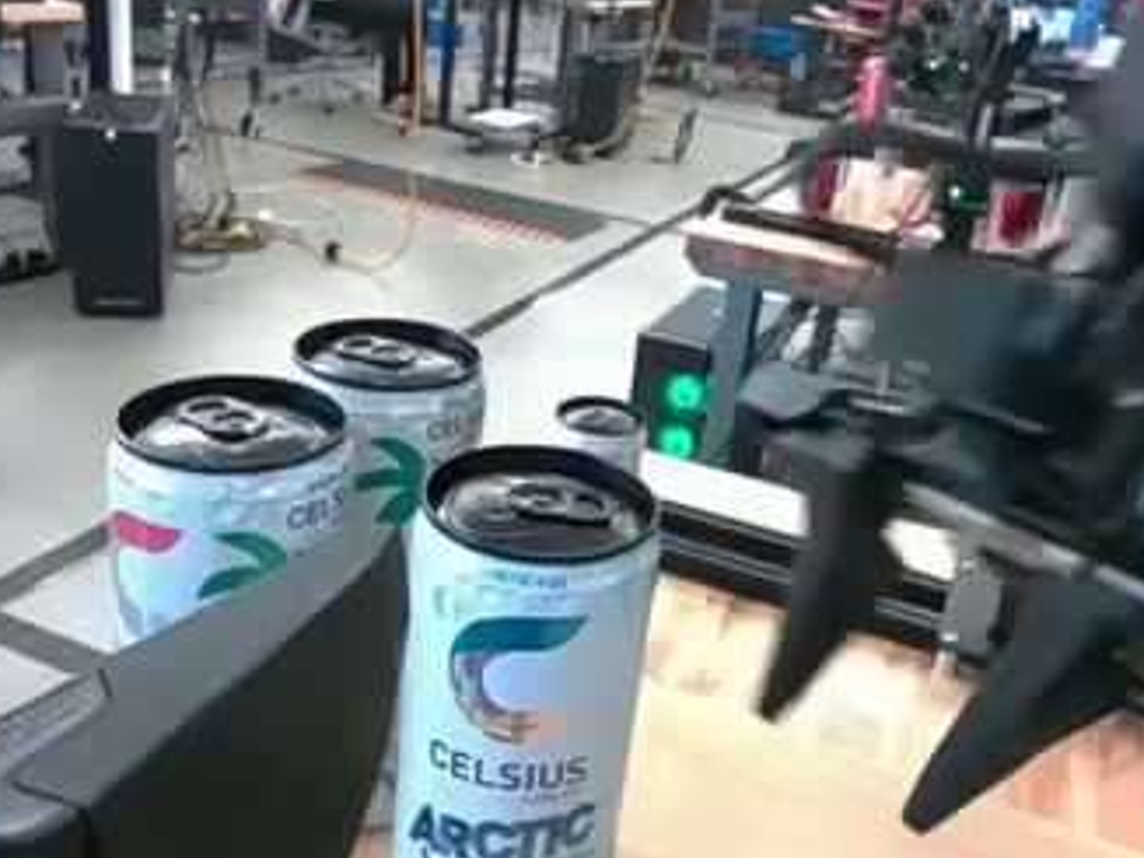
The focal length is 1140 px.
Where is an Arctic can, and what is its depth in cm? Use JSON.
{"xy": [582, 414], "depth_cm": 68.3}
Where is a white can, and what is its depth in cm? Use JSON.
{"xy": [393, 369], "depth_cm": 32.3}
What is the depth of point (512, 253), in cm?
437.3
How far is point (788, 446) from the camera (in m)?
0.350
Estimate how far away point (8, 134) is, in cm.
344.1
